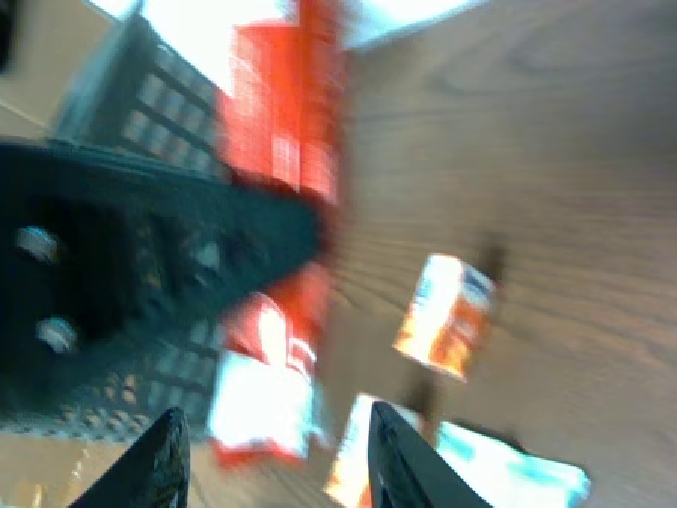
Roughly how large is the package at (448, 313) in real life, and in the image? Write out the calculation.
Actual size ≈ 7.3 cm
Edge pixels: (428, 365), (468, 265)
Size in the image = sqrt((468 - 428)^2 + (365 - 265)^2) = 108 px
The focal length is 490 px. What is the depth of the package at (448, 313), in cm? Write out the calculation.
Distance from the camera = focal length * actual size / size in the image = 490 * 7.3 / 108 = 33.1 cm
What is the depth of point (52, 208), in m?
0.100
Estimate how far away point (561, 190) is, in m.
0.348
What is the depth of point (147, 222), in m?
0.100
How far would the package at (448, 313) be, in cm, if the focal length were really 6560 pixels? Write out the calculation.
Distance from the camera = focal length * actual size / size in the image = 6560 * 7.3 / 108 = 443.4 cm
